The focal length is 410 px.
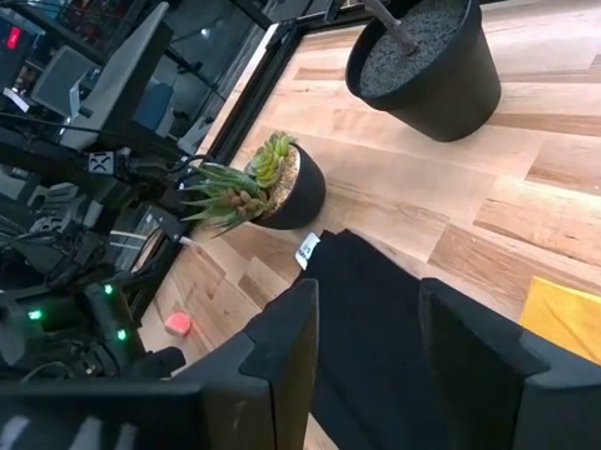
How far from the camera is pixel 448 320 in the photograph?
80 millimetres

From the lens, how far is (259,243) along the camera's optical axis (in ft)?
1.774

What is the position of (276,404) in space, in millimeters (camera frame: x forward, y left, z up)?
(62, 4, -27)

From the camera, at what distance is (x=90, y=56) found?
1.702m

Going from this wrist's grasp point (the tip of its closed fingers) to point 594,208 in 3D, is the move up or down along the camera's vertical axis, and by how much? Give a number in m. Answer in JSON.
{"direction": "up", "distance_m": 0.030}

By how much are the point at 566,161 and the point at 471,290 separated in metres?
0.117

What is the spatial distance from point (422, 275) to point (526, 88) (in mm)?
184

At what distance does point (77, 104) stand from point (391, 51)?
4.789 feet

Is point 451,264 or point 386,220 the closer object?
point 451,264

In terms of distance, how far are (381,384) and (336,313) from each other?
3.22 inches

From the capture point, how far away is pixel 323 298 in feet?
1.286

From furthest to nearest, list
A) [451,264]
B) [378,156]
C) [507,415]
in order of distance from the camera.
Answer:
[378,156] → [451,264] → [507,415]

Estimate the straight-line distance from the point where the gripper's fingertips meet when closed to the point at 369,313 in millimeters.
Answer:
245

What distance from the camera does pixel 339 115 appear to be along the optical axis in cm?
52.8

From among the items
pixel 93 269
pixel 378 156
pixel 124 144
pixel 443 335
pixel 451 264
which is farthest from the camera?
pixel 124 144

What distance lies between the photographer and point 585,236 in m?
0.251

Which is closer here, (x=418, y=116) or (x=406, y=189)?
(x=418, y=116)

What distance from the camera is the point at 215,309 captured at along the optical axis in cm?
55.2

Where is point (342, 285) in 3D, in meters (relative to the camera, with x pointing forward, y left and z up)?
(0.383, -0.041, -0.057)

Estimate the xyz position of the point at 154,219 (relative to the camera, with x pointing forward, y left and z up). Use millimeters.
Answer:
(806, 277, 11)

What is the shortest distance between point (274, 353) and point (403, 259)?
0.303 meters

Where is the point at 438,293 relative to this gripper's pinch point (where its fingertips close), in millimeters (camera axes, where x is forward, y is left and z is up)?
(-16, -12, 3)

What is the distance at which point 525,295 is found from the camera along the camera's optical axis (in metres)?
0.264

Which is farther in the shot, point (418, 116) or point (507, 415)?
point (418, 116)

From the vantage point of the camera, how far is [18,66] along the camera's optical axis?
3.652 ft

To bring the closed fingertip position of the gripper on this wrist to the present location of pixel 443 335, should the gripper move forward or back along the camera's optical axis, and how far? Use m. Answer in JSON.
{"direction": "back", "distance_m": 0.024}

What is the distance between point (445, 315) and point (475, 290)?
9.20 inches
